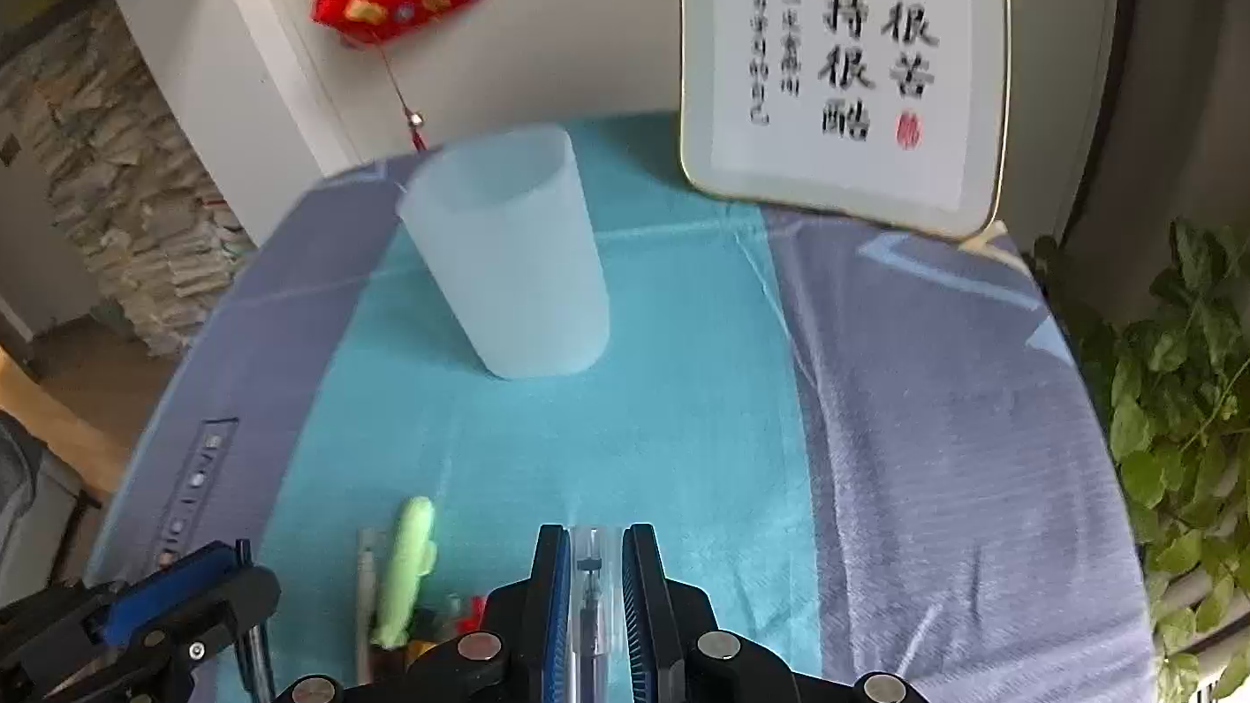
The camera sees the frosted white cup at a depth of 17.5 cm.
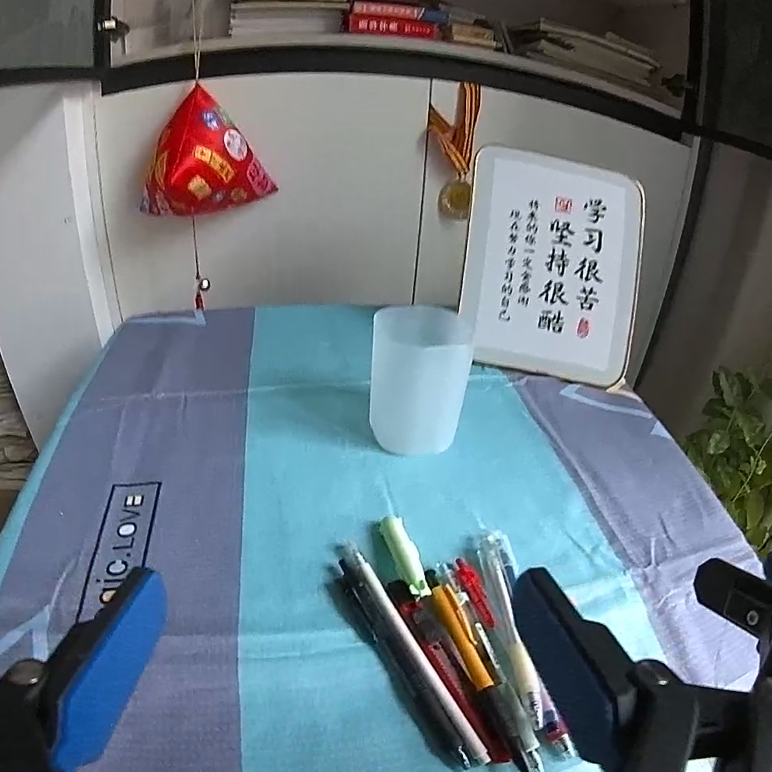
The camera sees the frosted plastic cup at a depth of 30.1 cm.
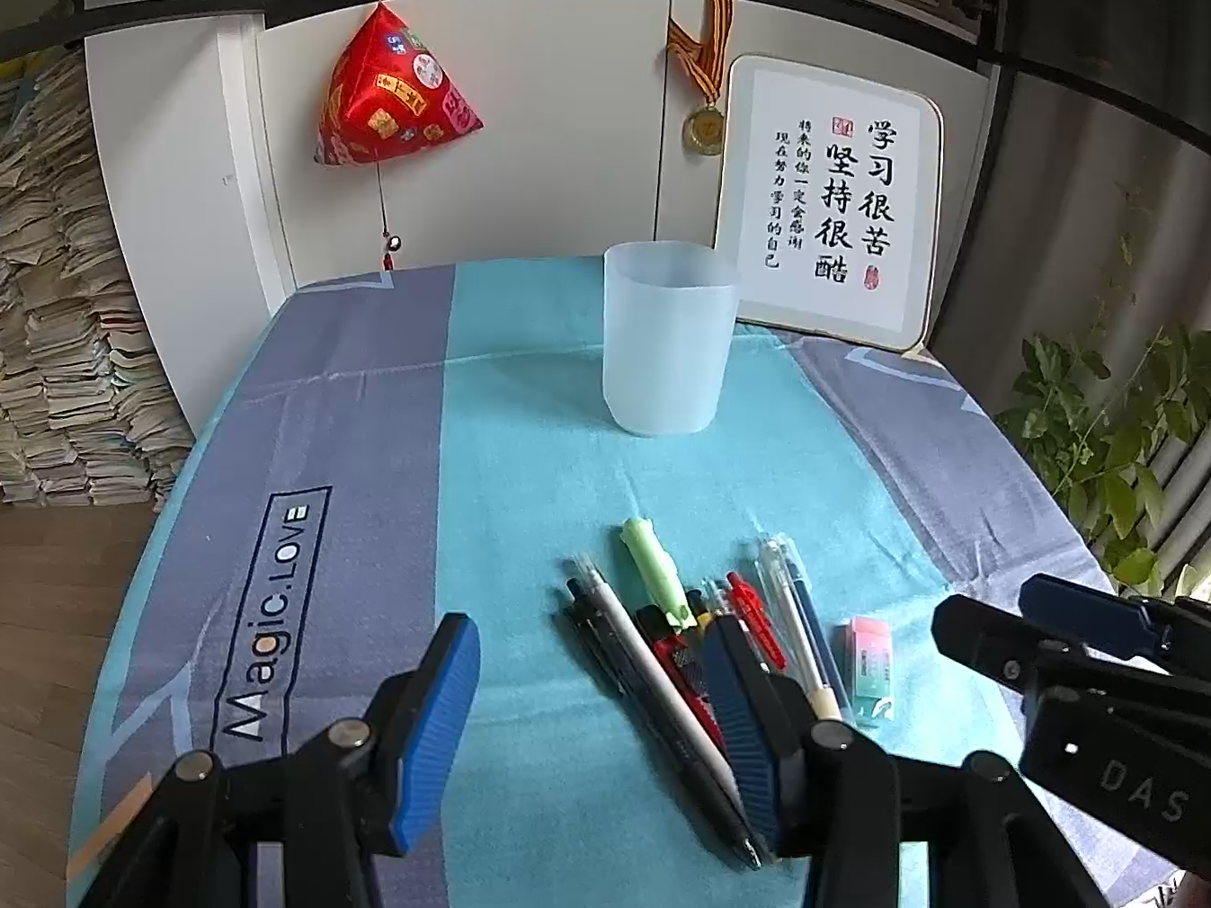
The camera sees the green highlighter at a depth of 23.2 cm.
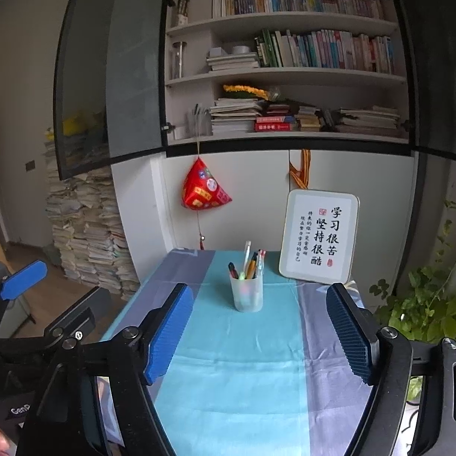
The camera sees the plant @ 429,315 at a depth of 48.4 cm.
